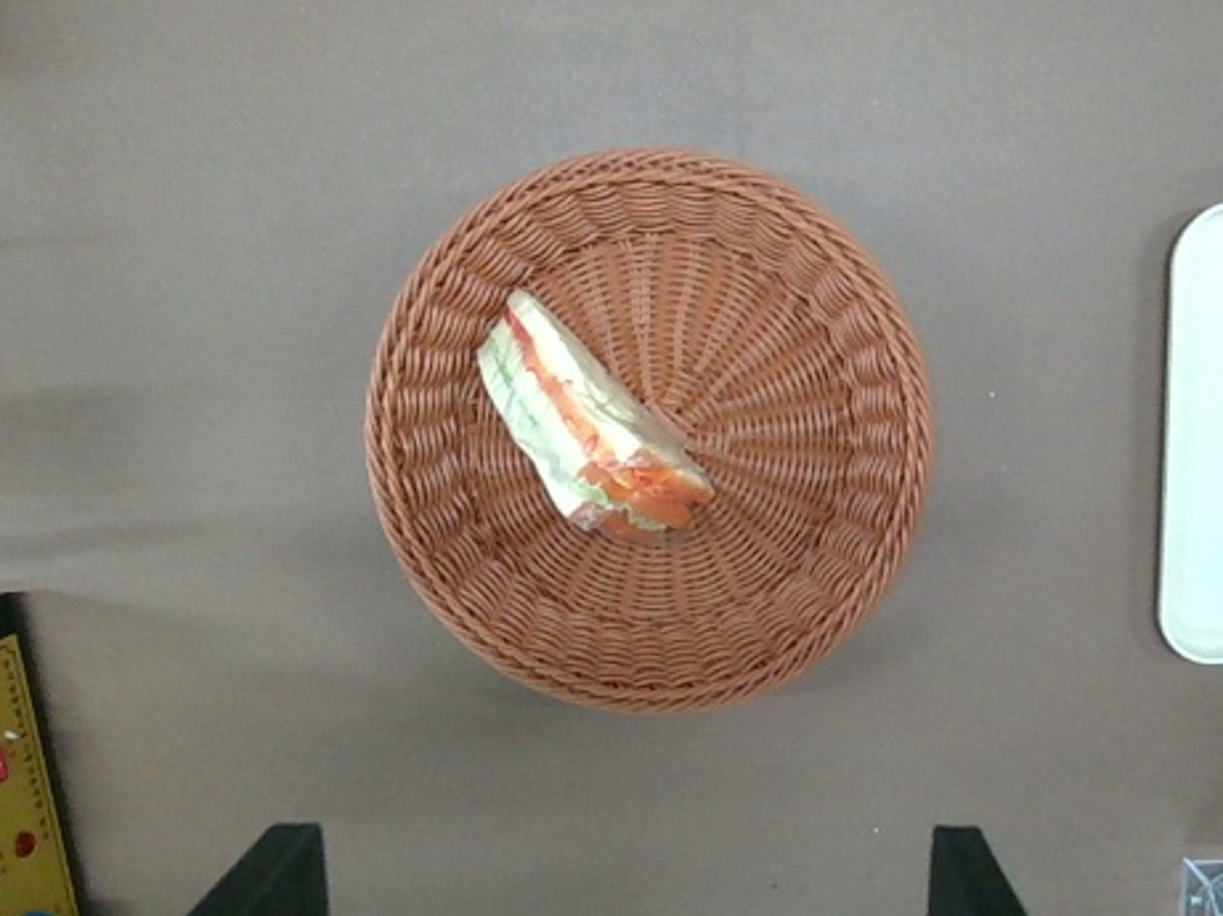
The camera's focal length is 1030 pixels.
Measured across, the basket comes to 29.1 cm.
